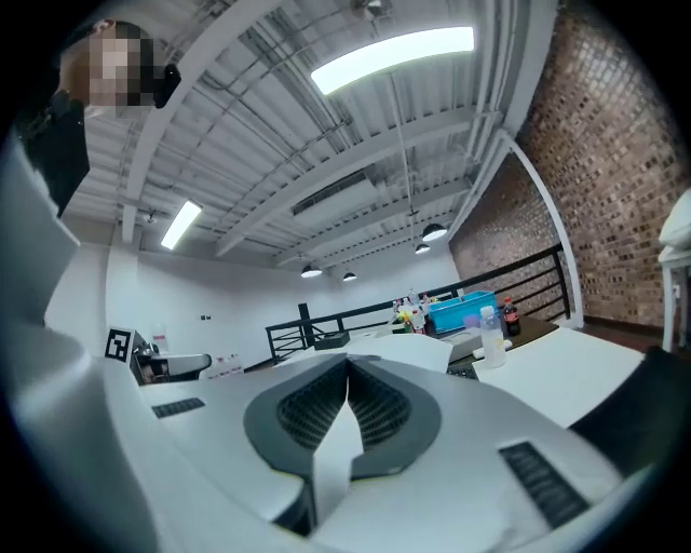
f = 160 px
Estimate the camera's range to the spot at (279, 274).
The spot at (279, 274) sits 4.80 meters from the camera.

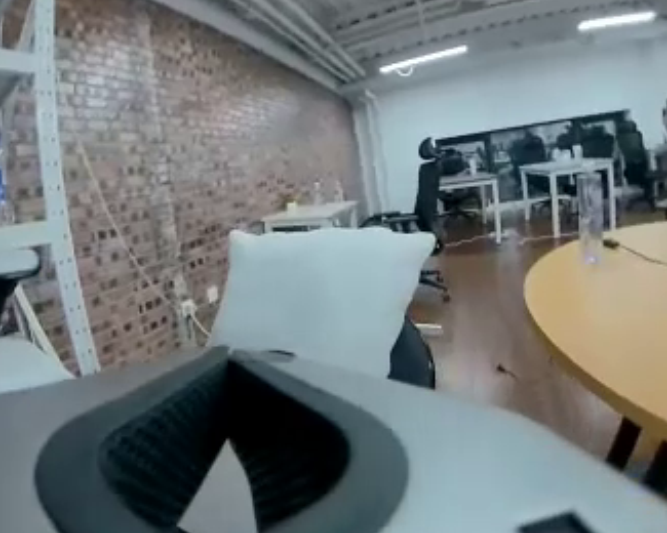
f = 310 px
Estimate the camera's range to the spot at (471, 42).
The spot at (471, 42) sits 3.78 meters from the camera.

